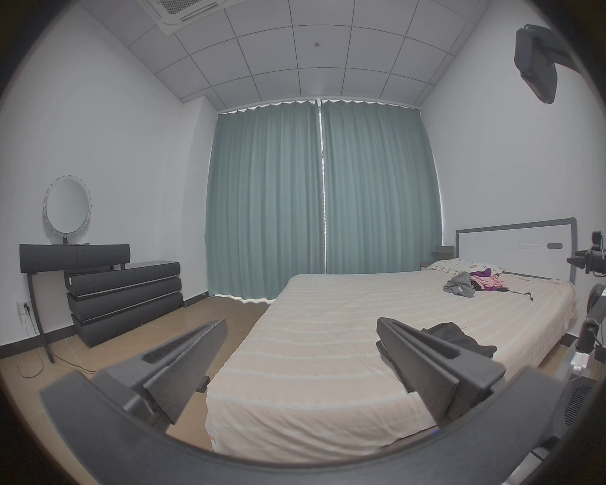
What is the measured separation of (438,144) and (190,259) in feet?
12.087

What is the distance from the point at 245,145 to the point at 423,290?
2.622 meters

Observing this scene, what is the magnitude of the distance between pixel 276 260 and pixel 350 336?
1.603 m

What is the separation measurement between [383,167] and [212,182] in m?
2.375

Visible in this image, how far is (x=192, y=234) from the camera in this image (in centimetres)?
184.4

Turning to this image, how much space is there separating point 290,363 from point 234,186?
2.211m

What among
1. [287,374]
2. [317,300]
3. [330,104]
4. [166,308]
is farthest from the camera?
[330,104]

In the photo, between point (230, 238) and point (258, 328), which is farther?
point (230, 238)

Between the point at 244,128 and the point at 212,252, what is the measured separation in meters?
1.882

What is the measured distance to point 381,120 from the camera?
75.66 inches

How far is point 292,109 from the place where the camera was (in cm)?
201.8

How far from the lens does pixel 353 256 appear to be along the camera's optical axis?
76.80 inches

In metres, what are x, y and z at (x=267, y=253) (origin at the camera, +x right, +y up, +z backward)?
(-0.444, -0.127, -2.029)

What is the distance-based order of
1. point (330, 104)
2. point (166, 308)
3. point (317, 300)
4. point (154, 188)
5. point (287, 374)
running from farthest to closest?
point (330, 104), point (154, 188), point (166, 308), point (317, 300), point (287, 374)

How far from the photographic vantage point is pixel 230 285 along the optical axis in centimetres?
206.7

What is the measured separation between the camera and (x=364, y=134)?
194.2cm

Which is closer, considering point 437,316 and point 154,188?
point 437,316

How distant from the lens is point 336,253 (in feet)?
6.441

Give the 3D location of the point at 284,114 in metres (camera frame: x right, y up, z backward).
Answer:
(-0.260, 1.893, -2.027)

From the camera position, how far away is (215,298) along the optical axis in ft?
6.730

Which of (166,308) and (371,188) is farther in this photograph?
(371,188)

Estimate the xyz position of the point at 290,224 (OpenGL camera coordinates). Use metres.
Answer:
(-0.144, 0.233, -2.006)

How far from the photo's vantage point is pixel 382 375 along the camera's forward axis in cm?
30.1
